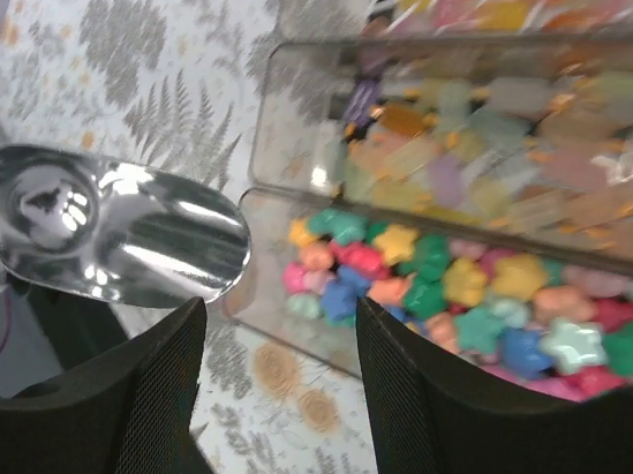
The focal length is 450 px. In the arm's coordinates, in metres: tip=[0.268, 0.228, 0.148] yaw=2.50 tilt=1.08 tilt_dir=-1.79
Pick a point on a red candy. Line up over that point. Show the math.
Red candy: pixel (615, 313)
Going straight down, the gripper lands at: (406, 295)
Gap right in the image ≈ 0.086 m
Gap up in the image ≈ -0.005 m
Image right, in the arm's axes = (cos(yaw), sin(yaw)) = (cos(2.50), sin(2.50)) = (-0.801, 0.598)
Image up, in the arm's axes = (-sin(yaw), cos(yaw)) = (-0.598, -0.801)
Move = gap right * image right + gap up * image up = 0.086 * (-0.801, 0.598) + (-0.005) * (-0.598, -0.801) = (-0.066, 0.055) m
Goal = tip + move = (0.268, 0.228) + (-0.066, 0.055) = (0.202, 0.283) m
Distance to move = sqrt((-0.066)^2 + 0.055^2) = 0.086 m
Lined up already (within 0.02 m)? 0.086 >= 0.02, so no
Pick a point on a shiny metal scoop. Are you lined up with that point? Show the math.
Shiny metal scoop: pixel (105, 228)
Going straight down, the gripper lands at: (406, 295)
Gap right in the image ≈ -0.077 m
Gap up in the image ≈ 0.030 m
Image right, in the arm's axes = (cos(yaw), sin(yaw)) = (cos(2.50), sin(2.50)) = (-0.801, 0.598)
Image up, in the arm's axes = (-sin(yaw), cos(yaw)) = (-0.598, -0.801)
Move = gap right * image right + gap up * image up = -0.077 * (-0.801, 0.598) + 0.030 * (-0.598, -0.801) = (0.044, -0.070) m
Goal = tip + move = (0.268, 0.228) + (0.044, -0.070) = (0.312, 0.158) m
Distance to move = sqrt(0.044^2 + (-0.070)^2) = 0.083 m
Lined up (within 0.02 m)? 0.083 >= 0.02, so no
